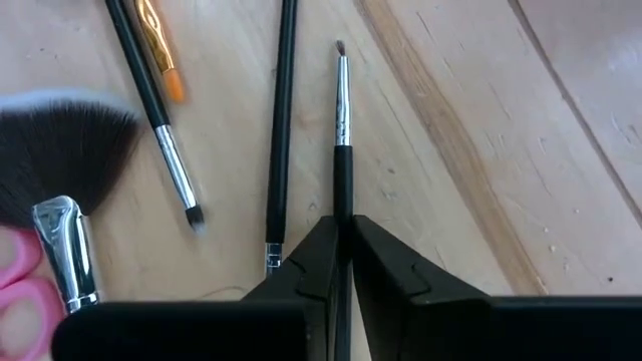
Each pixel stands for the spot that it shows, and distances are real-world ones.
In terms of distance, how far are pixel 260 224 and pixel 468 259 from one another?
74 millimetres

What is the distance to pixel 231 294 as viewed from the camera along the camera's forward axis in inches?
4.67

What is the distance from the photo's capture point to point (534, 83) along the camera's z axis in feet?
0.361

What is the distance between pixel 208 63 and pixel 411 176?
83mm

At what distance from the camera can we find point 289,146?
0.117m

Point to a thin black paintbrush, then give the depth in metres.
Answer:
[342,100], 0.112 metres

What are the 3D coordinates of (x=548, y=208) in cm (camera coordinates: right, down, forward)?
(7.8, 1.0, 11.0)

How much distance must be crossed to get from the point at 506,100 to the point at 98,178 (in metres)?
0.146

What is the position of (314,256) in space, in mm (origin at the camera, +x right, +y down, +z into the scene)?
(-1, 18, 76)

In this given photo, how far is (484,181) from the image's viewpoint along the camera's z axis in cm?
11.2

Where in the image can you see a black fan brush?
(60, 150)

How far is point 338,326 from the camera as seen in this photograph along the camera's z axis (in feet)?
0.350

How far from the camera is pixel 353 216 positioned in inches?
4.25

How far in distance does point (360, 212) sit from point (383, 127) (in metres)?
0.031

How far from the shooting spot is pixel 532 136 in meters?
0.110

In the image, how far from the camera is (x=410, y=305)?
5.7 centimetres
